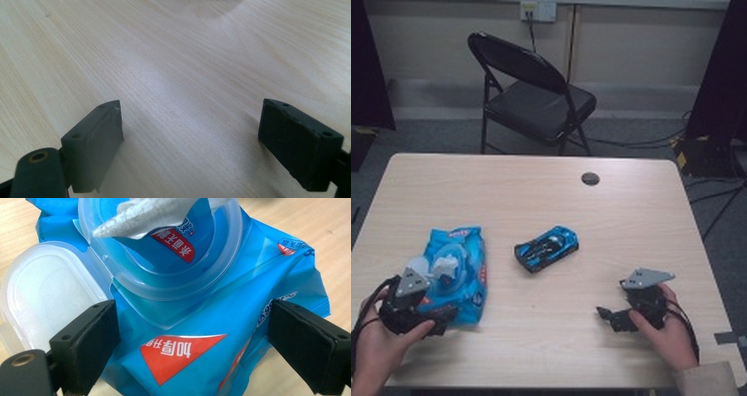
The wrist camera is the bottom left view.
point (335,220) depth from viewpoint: 18.7 cm.
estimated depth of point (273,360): 12.2 cm.
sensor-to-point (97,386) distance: 9.8 cm.
